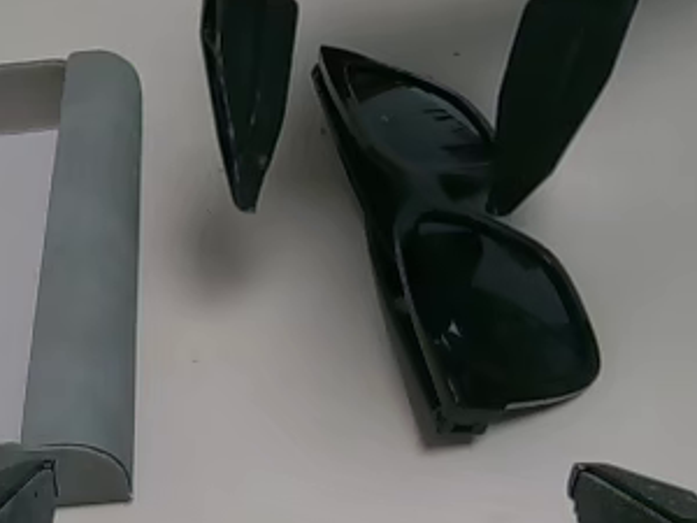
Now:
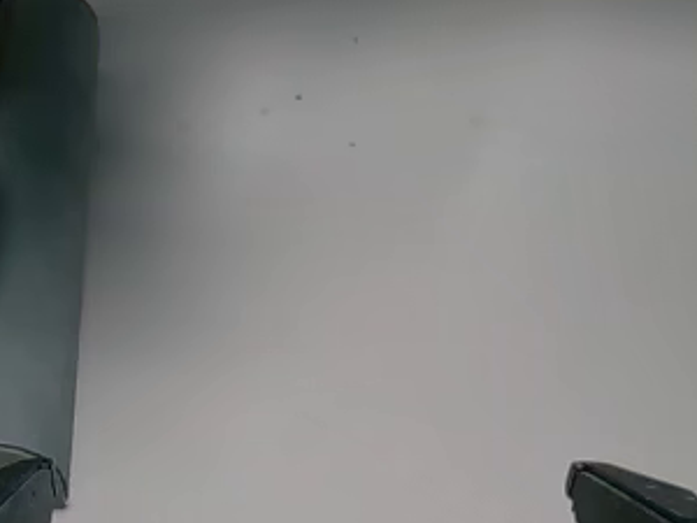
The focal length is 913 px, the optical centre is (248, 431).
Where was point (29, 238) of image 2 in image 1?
[89, 267]
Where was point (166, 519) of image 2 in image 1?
[218, 502]
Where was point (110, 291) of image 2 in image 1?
[162, 310]
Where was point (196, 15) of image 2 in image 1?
hidden
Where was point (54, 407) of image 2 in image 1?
[117, 410]
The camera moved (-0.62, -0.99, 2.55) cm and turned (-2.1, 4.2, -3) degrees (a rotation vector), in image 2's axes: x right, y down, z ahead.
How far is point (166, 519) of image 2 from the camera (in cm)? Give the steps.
In image 1: (218, 502)
Lens distortion: small
Without the rotation = (218, 502) rotated by (2.1, -4.2, 3) degrees = (148, 465)
Disparity in y = 465 − 519 = -54 px
Pixels from centre = 465 − 431 = 34 px
Depth = (focal length × move down − pixels from centre × move ahead) / disparity = (913 × (-0.99) − 34 × 2.55) / (-54) = (-903.87 − 86.7) / (-54) = -990.57 / (-54) = 18.3 cm
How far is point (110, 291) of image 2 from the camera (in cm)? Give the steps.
In image 1: (162, 310)
Lens distortion: small
Without the rotation = (162, 310) rotated by (2.1, -4.2, 3) degrees = (101, 268)
Disparity in y = 268 − 291 = -23 px
Pixels from centre = 268 − 431 = -163 px
Depth = (focal length × move down − pixels from centre × move ahead) / disparity = (913 × (-0.99) − (-163) × 2.55) / (-23) = (-903.87 − (-415.65)) / (-23) = -488.22 / (-23) = 21.2 cm
